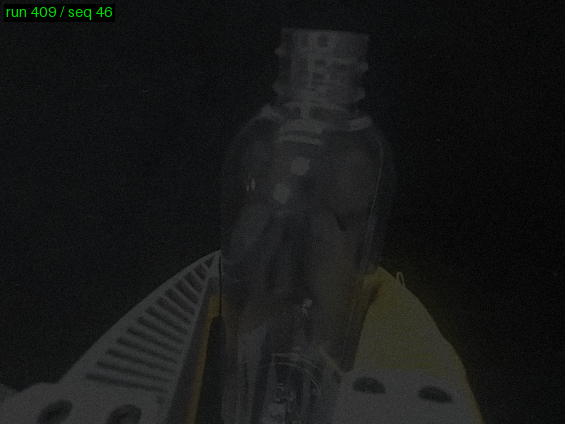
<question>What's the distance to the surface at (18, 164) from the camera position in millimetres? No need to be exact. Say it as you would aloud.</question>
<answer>One hundred ninety-six millimetres</answer>
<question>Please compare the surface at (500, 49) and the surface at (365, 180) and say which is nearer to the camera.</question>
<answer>The surface at (365, 180)</answer>
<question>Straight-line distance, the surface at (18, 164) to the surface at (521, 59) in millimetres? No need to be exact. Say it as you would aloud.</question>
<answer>Two hundred twenty-six millimetres</answer>
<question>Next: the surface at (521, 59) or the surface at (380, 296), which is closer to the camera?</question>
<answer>The surface at (380, 296)</answer>
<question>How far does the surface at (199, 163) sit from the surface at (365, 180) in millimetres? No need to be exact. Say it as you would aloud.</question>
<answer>One hundred four millimetres</answer>
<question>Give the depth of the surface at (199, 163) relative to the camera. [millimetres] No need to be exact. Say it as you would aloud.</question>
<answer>One hundred eighty-two millimetres</answer>
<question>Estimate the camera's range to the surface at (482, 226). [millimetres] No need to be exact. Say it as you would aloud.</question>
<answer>One hundred sixty-nine millimetres</answer>
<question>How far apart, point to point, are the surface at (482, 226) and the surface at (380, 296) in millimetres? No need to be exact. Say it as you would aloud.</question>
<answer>Eighty-four millimetres</answer>
